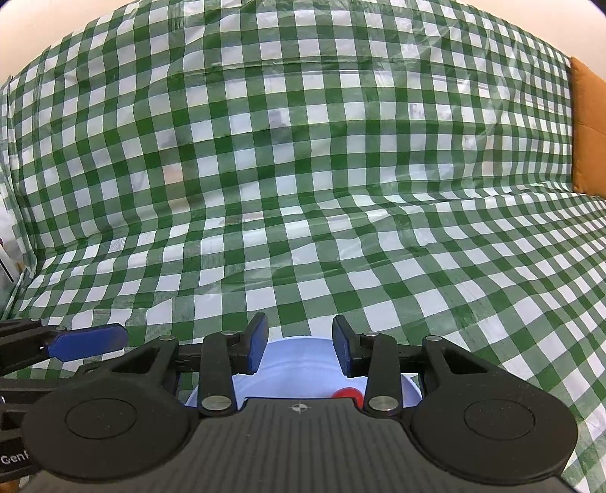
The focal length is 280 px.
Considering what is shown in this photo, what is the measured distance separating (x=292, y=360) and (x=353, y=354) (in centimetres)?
16.5

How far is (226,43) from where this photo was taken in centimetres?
33.7

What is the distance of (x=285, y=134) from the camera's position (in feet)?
1.376

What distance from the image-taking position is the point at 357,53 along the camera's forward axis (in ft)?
1.233

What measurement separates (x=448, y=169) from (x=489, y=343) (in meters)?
0.357

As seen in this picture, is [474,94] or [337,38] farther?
[474,94]

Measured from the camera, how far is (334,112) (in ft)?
1.357

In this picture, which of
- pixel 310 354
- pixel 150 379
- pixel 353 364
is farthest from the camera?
pixel 310 354

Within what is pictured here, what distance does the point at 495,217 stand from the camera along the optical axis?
421 millimetres

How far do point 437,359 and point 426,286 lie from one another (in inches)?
10.12

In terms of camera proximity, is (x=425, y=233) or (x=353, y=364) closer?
(x=353, y=364)

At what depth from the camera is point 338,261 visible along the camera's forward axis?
1.162 ft

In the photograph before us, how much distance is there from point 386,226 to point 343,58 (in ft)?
0.932

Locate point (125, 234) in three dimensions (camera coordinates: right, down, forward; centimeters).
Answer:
(-30.3, -3.3, 42.3)

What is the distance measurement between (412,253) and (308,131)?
24.6 centimetres

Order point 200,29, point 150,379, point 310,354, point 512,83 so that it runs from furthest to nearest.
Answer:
point 512,83, point 200,29, point 310,354, point 150,379

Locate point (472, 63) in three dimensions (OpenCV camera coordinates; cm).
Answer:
(34.7, -38.2, 39.3)

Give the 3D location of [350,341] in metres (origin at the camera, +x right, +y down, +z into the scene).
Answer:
(0.019, 0.032, 0.101)

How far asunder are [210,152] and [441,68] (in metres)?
0.444

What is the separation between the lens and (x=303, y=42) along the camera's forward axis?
35.9 centimetres

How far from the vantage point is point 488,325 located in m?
0.258

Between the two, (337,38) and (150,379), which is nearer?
(150,379)

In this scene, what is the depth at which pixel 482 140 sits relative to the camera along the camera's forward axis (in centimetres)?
45.4
